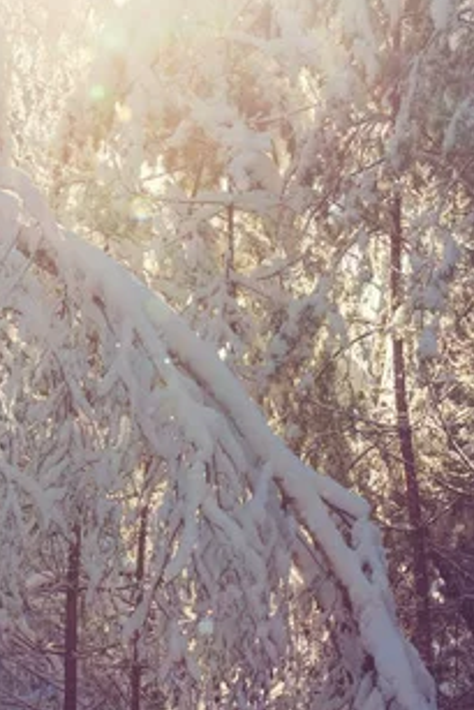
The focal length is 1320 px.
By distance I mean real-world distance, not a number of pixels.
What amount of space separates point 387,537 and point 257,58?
180 inches

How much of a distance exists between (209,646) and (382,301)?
24.4 ft

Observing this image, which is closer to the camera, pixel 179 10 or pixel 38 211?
pixel 38 211

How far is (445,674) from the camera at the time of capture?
40.6 ft

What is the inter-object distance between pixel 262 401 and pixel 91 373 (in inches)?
244

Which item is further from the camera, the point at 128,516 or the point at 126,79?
the point at 126,79

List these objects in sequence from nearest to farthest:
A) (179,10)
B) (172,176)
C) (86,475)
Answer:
(86,475) < (179,10) < (172,176)

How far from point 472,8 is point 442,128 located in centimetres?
96

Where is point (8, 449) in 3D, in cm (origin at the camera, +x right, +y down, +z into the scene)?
(-95, 39, 541)

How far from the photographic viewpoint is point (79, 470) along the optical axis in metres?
5.46

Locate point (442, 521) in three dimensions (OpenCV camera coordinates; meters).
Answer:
(2.04, 1.65, 13.06)

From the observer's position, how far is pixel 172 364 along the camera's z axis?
5.82 m

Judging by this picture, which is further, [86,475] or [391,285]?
[391,285]

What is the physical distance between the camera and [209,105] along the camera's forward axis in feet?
39.8

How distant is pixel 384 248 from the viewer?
12402 mm

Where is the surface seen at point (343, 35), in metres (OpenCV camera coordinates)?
(0.91, -2.74, 11.75)

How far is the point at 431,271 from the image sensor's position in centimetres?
1071

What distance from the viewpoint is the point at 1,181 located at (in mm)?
5678

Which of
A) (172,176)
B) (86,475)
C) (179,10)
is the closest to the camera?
(86,475)

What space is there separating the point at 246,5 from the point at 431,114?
195cm

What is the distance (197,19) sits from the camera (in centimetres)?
1055

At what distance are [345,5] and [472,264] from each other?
2.44 metres

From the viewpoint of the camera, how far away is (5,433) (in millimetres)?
5386
